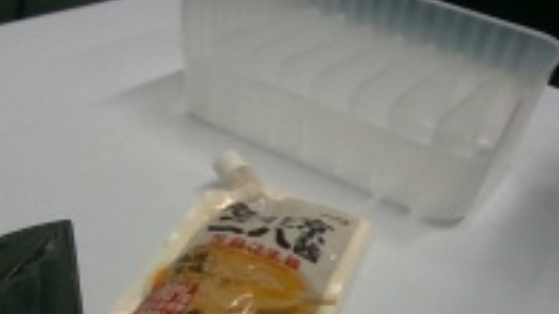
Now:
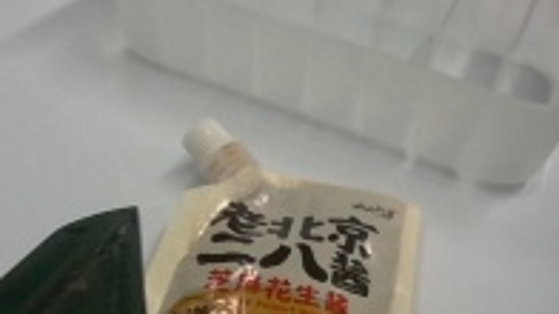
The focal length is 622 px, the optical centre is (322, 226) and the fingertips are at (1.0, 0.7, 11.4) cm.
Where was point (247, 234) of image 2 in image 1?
[243, 219]
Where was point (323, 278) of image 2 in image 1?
[287, 247]
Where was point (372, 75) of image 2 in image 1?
[347, 134]
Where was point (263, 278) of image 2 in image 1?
[247, 242]
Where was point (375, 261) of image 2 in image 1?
[327, 245]
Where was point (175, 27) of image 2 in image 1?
[221, 95]
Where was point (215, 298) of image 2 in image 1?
[214, 248]
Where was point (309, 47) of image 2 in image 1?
[306, 112]
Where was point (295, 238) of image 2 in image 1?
[275, 225]
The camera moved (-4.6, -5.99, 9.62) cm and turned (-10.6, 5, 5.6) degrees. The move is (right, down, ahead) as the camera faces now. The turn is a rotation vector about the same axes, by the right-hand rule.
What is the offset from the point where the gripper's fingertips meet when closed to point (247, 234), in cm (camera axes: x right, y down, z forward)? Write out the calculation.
In image 1: (243, 219)
Lens distortion: small
Corrected for the turn = (243, 219) rotated by (10.6, -5, -5.6) degrees = (179, 112)
Disparity in y = 112 - 234 = -122 px
Pixels from centre = 112 - 226 = -114 px
Depth = (focal length * move down - pixels from centre * move ahead) / disparity = (622 * (-5.99) - (-114) * 9.62) / (-122) = (-3725.78 - (-1096.68)) / (-122) = -2629.1 / (-122) = 21.6 cm
Right of the camera = (x - centre x) * depth / focal length = (247 - 322) * 21.6 / 622 = -2.6 cm
Down from the camera = (y - centre y) * depth / focal length = (234 - 226) * 21.6 / 622 = 0.3 cm
Offset = (right, down, depth) - fingertips = (-2.6, 0.3, 21.6) - (1.0, 0.7, 11.4) = (-3.6, -0.4, 10.2) cm
If I closed now, would that point be between the fingertips? no
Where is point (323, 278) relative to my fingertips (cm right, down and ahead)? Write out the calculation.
In image 1: (287, 247)
Lens distortion: small
Corrected for the turn = (287, 247) rotated by (10.6, -5, -5.6) degrees = (228, 137)
Disparity in y = 137 - 278 = -141 px
Pixels from centre = 137 - 226 = -89 px
Depth = (focal length * move down - pixels from centre * move ahead) / disparity = (622 * (-5.99) - (-89) * 9.62) / (-141) = (-3725.78 - (-856.18)) / (-141) = -2869.6 / (-141) = 20.4 cm
Right of the camera = (x - centre x) * depth / focal length = (323 - 322) * 20.4 / 622 = 0.0 cm
Down from the camera = (y - centre y) * depth / focal length = (278 - 226) * 20.4 / 622 = 1.7 cm
Offset = (right, down, depth) - fingertips = (0.0, 1.7, 20.4) - (1.0, 0.7, 11.4) = (-1.0, 1.0, 9.0) cm
If I closed now, would that point be between the fingertips? no
